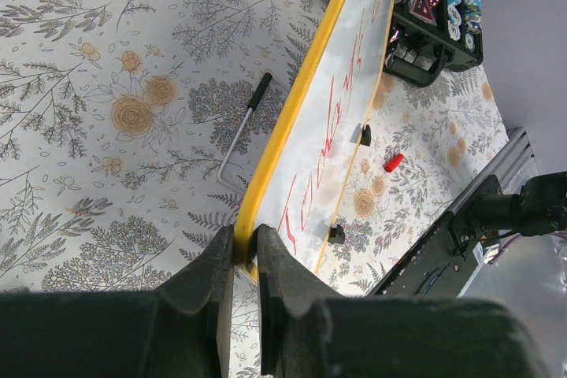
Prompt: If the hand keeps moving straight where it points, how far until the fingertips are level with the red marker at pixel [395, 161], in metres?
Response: 0.286 m

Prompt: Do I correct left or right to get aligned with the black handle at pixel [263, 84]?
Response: right

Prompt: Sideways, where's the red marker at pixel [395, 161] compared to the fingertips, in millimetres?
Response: right: 217 mm

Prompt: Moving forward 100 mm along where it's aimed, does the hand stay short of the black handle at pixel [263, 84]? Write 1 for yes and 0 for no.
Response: 1

